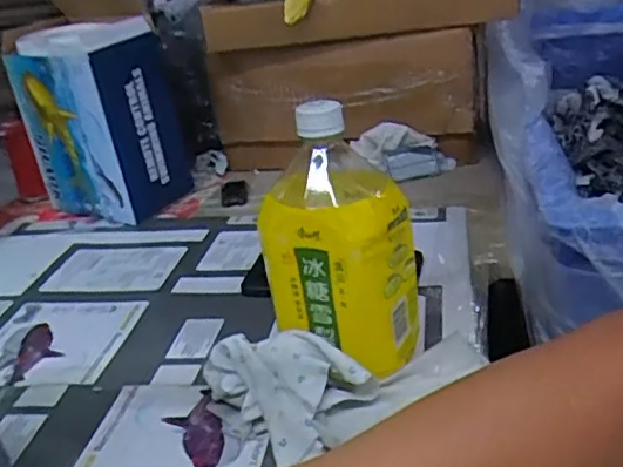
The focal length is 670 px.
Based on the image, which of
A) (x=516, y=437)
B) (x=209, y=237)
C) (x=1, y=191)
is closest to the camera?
(x=516, y=437)

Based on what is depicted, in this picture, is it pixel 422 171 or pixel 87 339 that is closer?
pixel 87 339

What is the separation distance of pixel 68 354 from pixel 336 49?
0.447 m

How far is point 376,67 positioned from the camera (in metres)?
0.797

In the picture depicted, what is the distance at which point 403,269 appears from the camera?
47.2 cm

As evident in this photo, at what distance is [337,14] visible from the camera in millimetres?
768

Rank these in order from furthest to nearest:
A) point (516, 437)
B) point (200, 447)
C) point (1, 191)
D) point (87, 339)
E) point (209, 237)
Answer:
1. point (1, 191)
2. point (209, 237)
3. point (87, 339)
4. point (200, 447)
5. point (516, 437)

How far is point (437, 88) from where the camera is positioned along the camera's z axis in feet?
2.695

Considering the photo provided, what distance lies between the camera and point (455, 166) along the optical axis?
857 millimetres

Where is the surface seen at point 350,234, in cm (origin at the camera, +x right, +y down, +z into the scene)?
(2.5, 0.0, 42.8)

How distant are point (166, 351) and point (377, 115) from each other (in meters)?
0.430

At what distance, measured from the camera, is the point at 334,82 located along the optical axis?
32.41 inches

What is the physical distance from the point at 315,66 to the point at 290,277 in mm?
422

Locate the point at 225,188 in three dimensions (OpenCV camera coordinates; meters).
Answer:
(-0.112, -0.059, 0.885)

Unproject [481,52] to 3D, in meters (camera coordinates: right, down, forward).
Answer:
(0.209, -0.222, 0.813)

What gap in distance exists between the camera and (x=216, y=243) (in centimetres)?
74.7

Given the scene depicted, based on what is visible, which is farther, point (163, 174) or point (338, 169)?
point (163, 174)

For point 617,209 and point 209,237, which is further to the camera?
point 209,237

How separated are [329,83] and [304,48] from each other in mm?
56

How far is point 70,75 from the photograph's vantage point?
0.744 metres

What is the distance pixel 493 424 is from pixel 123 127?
57.4cm

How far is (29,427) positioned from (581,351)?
393mm

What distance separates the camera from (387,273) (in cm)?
45.6
